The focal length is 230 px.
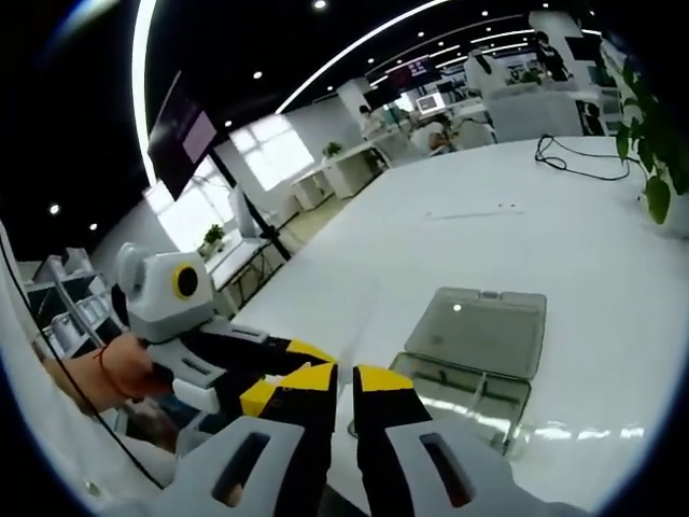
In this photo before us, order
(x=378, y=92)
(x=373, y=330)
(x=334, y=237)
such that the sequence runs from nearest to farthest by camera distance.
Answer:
1. (x=373, y=330)
2. (x=334, y=237)
3. (x=378, y=92)

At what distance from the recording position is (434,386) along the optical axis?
23.3 cm

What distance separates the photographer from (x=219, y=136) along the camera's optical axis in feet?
1.894

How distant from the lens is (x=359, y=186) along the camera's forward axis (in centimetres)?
400.7

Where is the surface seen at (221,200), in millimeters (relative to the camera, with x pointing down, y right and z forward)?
(-1330, -2636, 4203)

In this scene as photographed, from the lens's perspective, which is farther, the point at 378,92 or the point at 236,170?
the point at 236,170

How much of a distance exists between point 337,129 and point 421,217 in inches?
245.35

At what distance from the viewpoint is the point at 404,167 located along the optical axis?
1.098 meters

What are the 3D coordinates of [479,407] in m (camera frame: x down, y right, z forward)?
(0.157, 0.146, 0.178)

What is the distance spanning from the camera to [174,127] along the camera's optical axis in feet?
1.940

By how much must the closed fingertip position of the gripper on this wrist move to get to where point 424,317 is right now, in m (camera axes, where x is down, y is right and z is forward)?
(0.011, 0.103, 0.163)

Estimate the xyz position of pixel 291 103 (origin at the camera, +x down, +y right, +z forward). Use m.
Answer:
(-4.127, -1.398, 4.725)

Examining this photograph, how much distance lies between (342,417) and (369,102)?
4.089 m

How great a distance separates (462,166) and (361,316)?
2.298 ft

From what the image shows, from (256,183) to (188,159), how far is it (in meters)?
4.424

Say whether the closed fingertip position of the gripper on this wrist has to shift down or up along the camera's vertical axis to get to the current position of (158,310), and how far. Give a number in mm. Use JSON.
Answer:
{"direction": "up", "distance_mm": 29}

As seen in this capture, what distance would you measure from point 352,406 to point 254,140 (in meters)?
5.650

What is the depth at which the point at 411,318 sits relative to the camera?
34.1 cm

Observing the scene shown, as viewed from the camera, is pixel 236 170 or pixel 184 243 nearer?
pixel 184 243

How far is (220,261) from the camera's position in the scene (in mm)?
1935

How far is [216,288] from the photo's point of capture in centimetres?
73.5

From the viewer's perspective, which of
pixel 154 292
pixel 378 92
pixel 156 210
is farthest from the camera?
pixel 156 210

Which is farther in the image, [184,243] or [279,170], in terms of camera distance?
[279,170]

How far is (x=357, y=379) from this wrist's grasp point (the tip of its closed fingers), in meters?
0.035

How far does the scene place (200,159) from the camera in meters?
0.664

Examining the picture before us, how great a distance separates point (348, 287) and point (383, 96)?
3.653 metres

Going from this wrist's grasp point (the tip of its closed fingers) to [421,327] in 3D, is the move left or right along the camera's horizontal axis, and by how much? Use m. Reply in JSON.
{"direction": "right", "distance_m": 0.096}
